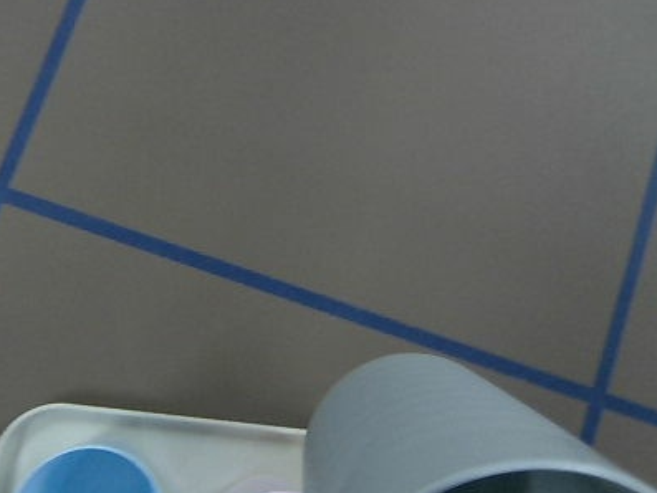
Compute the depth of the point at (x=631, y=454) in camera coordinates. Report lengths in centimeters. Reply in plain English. Looks like 52.6 cm.
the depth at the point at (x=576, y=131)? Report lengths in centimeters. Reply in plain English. 53.8 cm, roughly.
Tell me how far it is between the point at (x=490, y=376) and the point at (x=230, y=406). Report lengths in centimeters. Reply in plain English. That's roughly 16.7 cm.
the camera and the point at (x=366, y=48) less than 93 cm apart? Yes
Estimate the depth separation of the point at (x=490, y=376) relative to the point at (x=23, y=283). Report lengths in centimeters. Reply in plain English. The gap is 6.9 cm.
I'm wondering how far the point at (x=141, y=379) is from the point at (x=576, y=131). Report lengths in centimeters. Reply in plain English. About 33.1 cm.
